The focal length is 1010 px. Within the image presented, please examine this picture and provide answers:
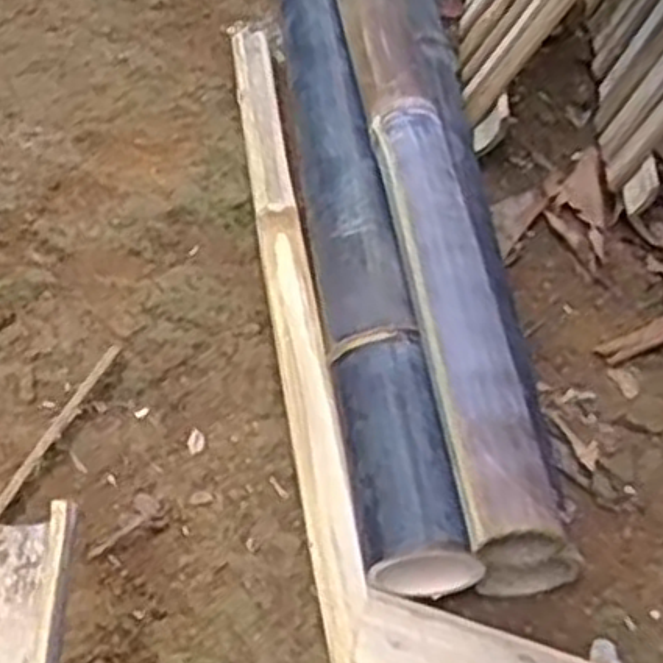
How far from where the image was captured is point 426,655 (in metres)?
0.687

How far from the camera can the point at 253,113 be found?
99.3 cm

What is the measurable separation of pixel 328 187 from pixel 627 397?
1.000 feet

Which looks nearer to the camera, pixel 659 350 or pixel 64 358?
pixel 64 358

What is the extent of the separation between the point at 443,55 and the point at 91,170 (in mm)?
351

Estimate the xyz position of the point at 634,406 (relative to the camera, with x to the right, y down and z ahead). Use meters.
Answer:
(0.247, 0.062, 0.869)

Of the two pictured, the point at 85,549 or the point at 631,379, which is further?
the point at 631,379

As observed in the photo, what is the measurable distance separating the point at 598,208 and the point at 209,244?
363 millimetres

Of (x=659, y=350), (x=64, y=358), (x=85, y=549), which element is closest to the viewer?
(x=85, y=549)

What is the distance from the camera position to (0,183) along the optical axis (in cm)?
91.6

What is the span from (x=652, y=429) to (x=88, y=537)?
461mm

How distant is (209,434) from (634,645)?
34.2cm

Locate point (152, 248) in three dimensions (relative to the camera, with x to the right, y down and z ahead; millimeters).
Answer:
(-161, -74, 888)

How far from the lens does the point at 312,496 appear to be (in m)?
0.763

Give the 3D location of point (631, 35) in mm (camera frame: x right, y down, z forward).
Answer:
(286, -287, 1016)

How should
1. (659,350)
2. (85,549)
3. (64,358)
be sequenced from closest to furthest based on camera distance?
1. (85,549)
2. (64,358)
3. (659,350)

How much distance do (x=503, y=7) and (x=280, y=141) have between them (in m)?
0.260

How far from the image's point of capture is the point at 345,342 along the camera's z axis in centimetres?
77.5

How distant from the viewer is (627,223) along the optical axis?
38.47 inches

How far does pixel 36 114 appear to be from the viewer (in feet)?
3.233

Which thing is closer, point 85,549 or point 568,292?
point 85,549

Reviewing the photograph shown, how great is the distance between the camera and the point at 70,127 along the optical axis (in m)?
0.976

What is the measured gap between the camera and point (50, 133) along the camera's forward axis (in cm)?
96.7
